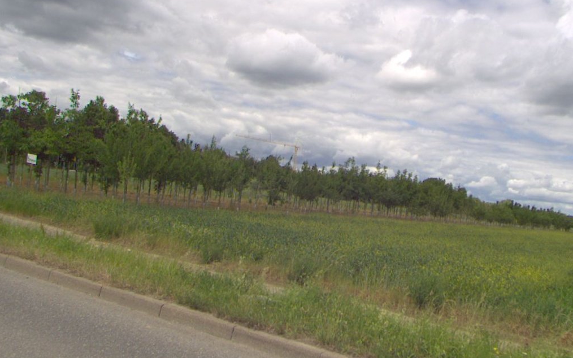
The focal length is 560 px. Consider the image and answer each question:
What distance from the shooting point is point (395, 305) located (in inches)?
486

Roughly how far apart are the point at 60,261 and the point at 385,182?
6364 cm

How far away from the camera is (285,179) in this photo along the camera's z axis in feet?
167

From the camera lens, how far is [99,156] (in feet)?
110

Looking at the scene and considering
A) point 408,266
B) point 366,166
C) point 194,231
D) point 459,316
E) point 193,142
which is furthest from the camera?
point 366,166

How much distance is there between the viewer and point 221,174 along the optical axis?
36.4 meters

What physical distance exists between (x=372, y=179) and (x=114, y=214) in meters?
44.0

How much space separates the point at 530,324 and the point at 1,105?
95.5 feet

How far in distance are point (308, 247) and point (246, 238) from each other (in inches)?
78.2

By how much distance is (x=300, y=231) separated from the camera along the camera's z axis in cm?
2265

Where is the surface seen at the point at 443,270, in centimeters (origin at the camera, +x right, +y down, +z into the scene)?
(393, 220, 1357)

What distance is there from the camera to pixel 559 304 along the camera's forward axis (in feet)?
41.1

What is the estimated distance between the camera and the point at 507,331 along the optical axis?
36.0ft

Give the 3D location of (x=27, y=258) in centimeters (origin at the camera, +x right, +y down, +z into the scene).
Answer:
(-348, 104, 777)

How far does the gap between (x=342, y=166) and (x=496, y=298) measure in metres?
50.5

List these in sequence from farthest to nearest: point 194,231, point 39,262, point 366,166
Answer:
point 366,166 > point 194,231 > point 39,262

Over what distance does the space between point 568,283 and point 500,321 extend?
30.3 feet

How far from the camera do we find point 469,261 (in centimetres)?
1856

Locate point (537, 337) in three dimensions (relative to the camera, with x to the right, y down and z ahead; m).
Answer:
(4.97, 3.01, 10.61)

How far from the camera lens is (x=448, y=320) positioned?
11.6m

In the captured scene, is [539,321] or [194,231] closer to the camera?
[539,321]

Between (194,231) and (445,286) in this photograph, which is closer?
(445,286)

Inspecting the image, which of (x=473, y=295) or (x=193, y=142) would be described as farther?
(x=193, y=142)
